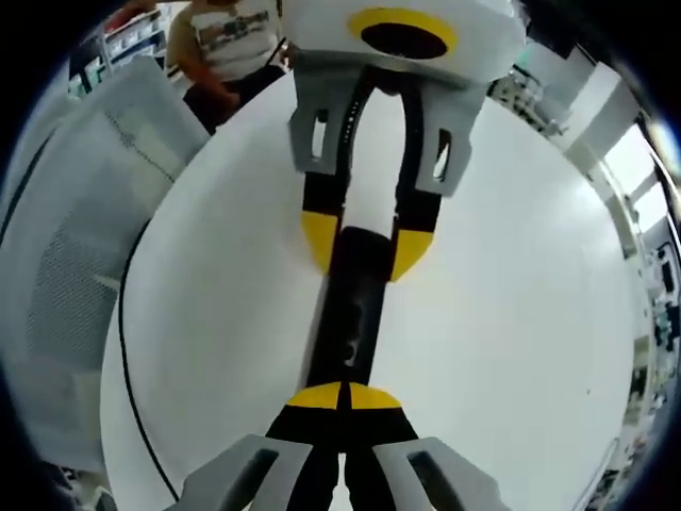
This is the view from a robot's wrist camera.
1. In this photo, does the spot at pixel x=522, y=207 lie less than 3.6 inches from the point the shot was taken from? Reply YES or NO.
NO
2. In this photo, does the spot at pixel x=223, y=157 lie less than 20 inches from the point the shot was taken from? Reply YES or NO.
YES
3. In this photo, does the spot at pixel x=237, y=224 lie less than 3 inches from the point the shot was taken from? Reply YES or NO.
NO
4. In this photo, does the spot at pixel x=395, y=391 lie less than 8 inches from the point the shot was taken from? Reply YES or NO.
YES
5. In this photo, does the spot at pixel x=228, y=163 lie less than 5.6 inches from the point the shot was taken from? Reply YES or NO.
NO
